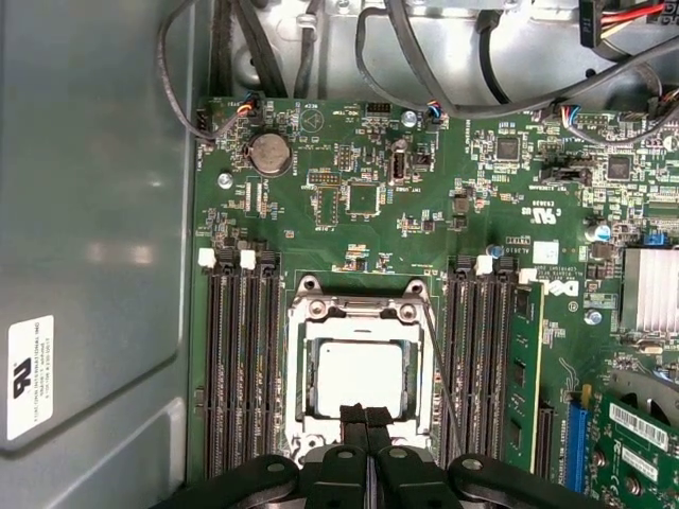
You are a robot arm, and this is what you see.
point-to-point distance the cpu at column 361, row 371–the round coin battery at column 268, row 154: 5 in
